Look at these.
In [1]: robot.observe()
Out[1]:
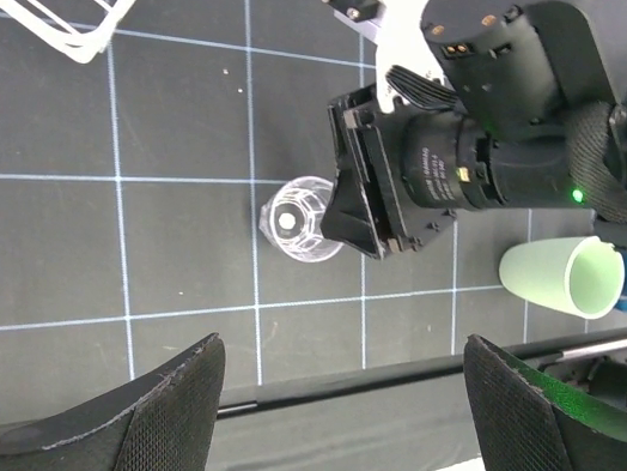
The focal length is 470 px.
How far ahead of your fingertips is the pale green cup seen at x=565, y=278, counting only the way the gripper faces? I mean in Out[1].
About 197mm.

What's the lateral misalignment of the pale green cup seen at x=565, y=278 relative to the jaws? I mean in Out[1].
197mm right to line up with the pale green cup seen at x=565, y=278.

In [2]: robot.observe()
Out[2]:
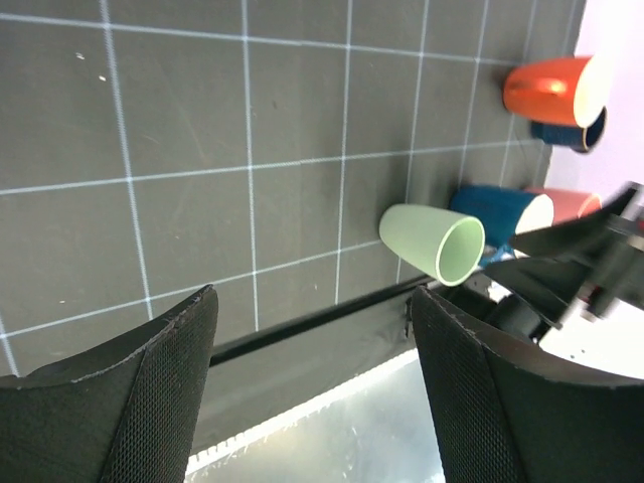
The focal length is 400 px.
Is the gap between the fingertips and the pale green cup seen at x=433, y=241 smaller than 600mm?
Yes

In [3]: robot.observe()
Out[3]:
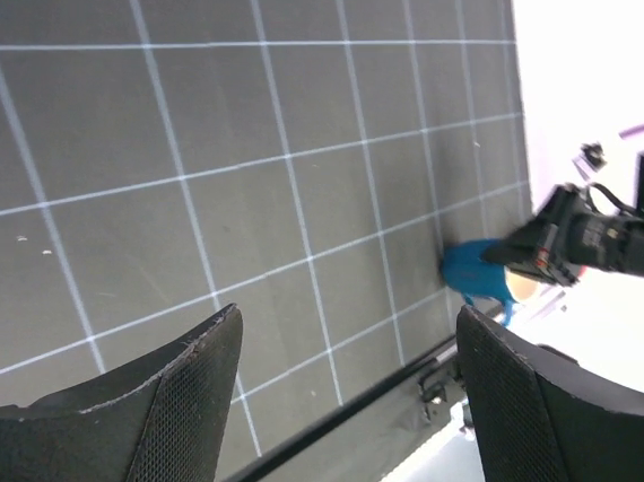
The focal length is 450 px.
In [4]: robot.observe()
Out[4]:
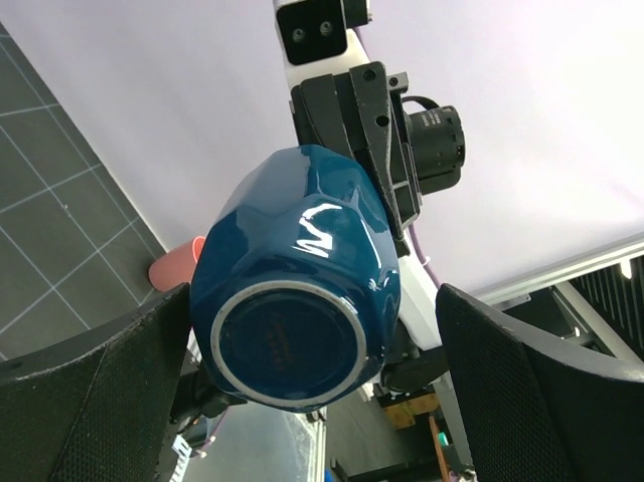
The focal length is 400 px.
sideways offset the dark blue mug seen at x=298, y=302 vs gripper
For the dark blue mug seen at x=298, y=302: 4mm left.

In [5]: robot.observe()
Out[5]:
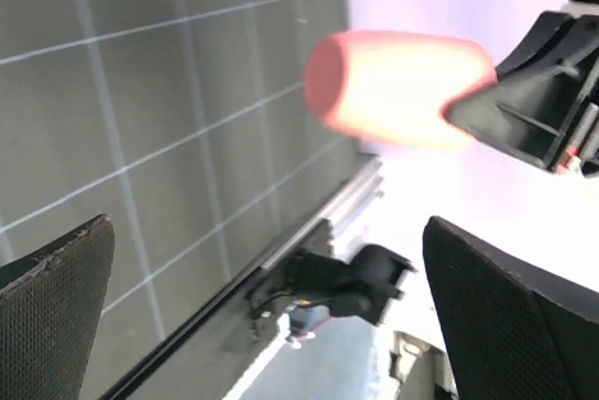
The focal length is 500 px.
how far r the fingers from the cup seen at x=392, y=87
Something like 167mm.

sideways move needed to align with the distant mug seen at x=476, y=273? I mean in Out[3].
For the distant mug seen at x=476, y=273: 151mm right.

